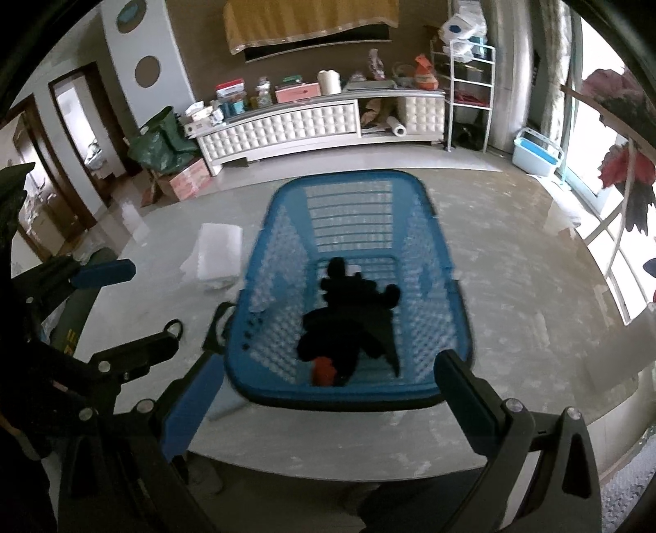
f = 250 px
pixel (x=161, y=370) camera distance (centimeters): 30.6
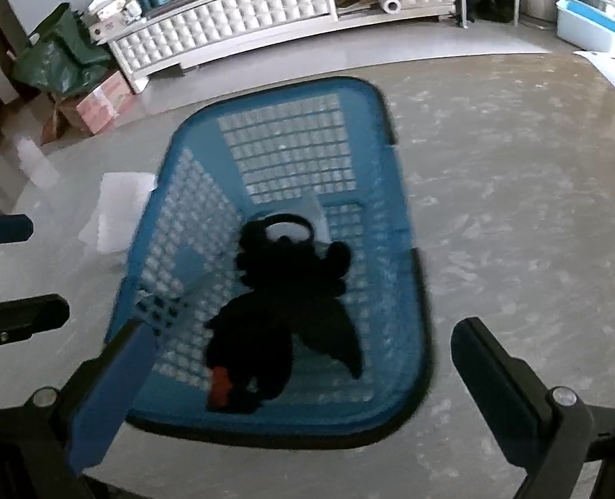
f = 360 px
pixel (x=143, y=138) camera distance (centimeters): 54.9
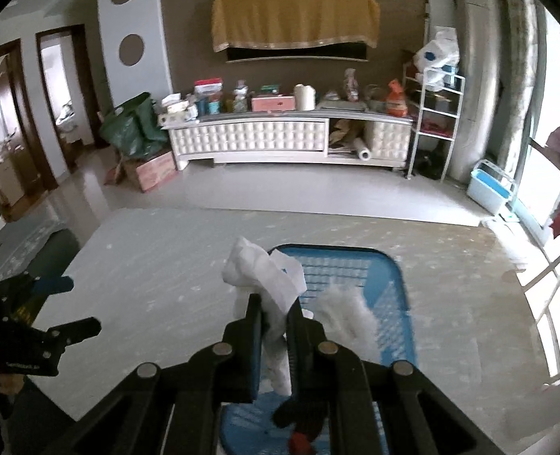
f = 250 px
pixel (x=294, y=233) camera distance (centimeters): 51.8
